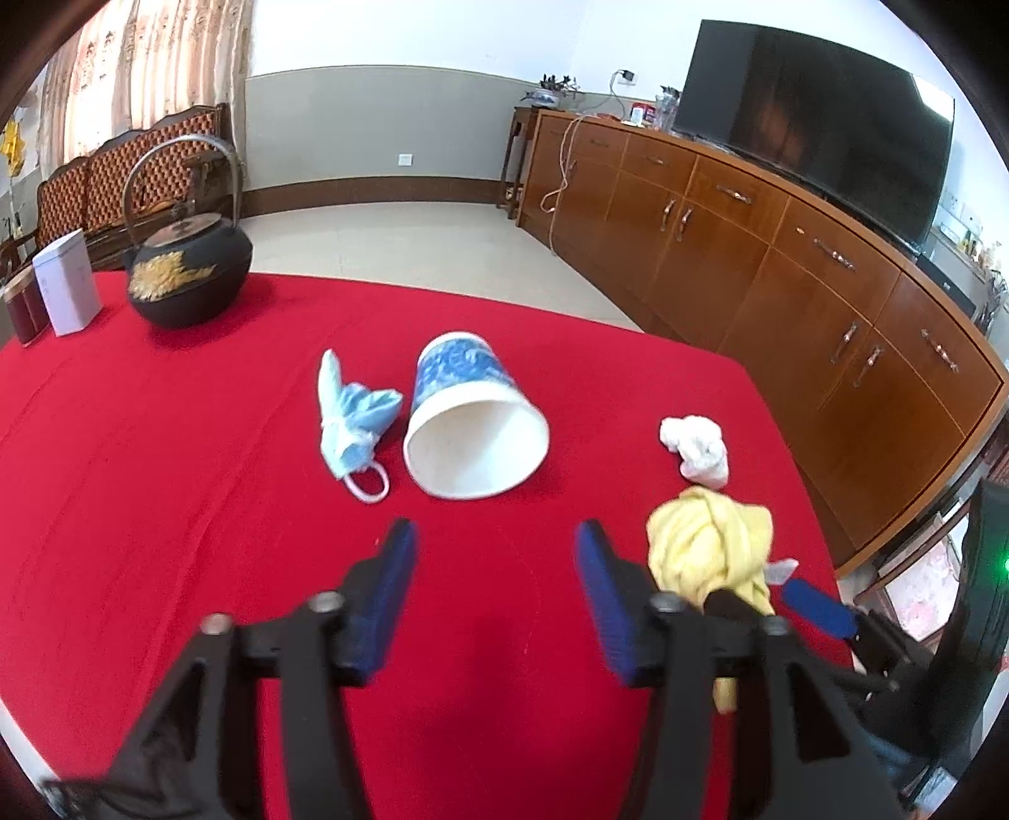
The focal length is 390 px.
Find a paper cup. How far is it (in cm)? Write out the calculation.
Position in the image: (478, 436)
Edge pixels: (406, 465), (514, 382)
Size in the image = √((514 - 406)² + (465 - 382)²) = 136 px
Real size ≈ 6.7 cm
Distance = focal length × real size / size in the image = 390 × 6.7 / 136 = 19.2 cm
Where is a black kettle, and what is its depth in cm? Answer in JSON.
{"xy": [190, 269], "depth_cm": 23.8}
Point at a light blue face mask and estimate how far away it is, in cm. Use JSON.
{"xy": [355, 414], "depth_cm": 20.8}
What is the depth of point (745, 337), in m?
0.954
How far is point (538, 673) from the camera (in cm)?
14.9
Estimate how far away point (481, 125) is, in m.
1.929
